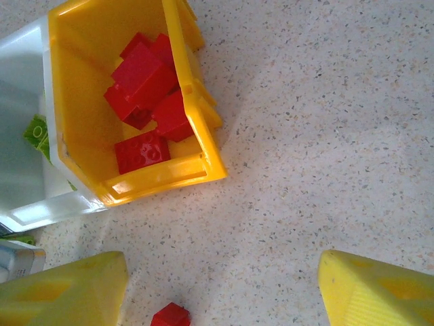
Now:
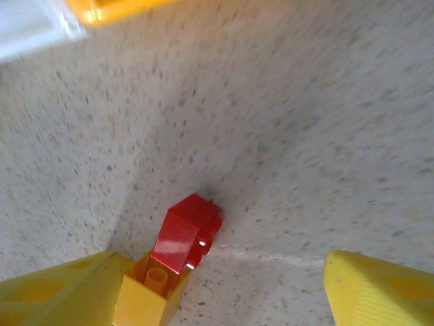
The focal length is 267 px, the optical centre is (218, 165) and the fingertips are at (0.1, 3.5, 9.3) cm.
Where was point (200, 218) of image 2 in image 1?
[175, 320]
